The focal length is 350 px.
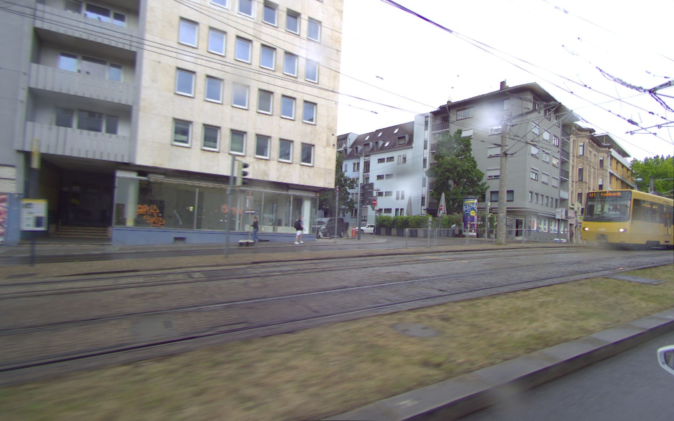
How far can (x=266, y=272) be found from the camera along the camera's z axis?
8551 mm

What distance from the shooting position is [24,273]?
7879 millimetres

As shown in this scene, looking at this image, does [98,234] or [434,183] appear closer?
[98,234]

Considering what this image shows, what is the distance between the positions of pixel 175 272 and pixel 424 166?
4568cm

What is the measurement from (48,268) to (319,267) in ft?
22.4

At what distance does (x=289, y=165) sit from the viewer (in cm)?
2263

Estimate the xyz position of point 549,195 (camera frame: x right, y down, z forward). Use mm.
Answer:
(28186, -2242, 46301)

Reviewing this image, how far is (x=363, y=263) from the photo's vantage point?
34.1 feet

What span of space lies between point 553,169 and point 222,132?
4488 centimetres

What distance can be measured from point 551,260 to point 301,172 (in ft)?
50.9

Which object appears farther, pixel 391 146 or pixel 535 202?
pixel 391 146

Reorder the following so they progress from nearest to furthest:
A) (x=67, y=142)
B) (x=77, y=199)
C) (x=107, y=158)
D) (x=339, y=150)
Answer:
(x=67, y=142) < (x=107, y=158) < (x=77, y=199) < (x=339, y=150)

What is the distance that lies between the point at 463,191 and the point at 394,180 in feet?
47.9

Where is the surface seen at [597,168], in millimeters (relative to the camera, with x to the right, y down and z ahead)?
(45362, -7476, 60847)

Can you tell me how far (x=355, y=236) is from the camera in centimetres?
2872

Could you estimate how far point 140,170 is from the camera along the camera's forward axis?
19.0m

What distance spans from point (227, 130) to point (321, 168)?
6615 mm

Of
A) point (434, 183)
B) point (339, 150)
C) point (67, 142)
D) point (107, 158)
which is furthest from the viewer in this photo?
point (339, 150)

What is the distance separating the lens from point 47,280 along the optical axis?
7.23 meters

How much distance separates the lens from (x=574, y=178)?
52621 mm

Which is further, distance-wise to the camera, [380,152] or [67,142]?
[380,152]

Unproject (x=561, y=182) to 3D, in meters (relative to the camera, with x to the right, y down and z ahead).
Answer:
(32.83, -4.29, 51.07)

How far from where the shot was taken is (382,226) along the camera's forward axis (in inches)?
1666
